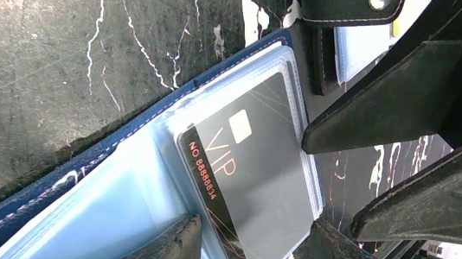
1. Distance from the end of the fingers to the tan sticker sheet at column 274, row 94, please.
No tan sticker sheet in view.
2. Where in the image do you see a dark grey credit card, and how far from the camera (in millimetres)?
column 253, row 178, 154 millimeters
